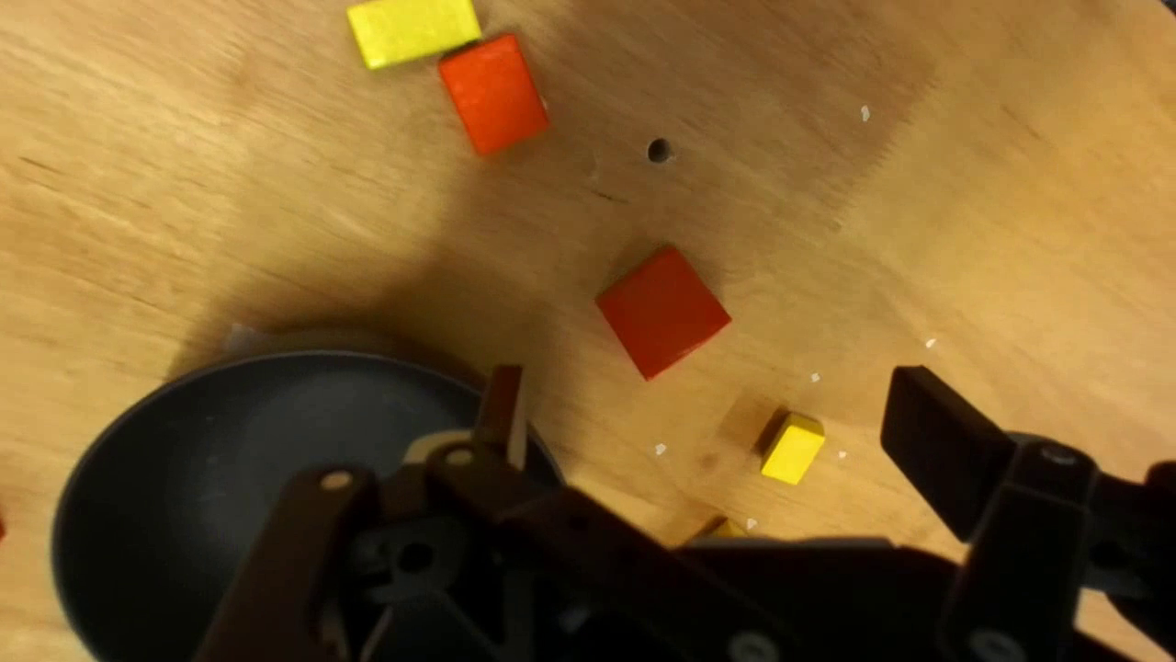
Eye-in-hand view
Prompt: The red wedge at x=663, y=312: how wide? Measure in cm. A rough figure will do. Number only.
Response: 4

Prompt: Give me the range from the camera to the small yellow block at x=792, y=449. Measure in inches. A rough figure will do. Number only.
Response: 12

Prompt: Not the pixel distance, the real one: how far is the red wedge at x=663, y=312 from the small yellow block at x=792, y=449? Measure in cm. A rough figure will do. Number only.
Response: 10

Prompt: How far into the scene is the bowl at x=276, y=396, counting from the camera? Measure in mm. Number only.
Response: 268

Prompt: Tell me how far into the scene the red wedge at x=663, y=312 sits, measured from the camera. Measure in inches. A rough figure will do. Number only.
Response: 10

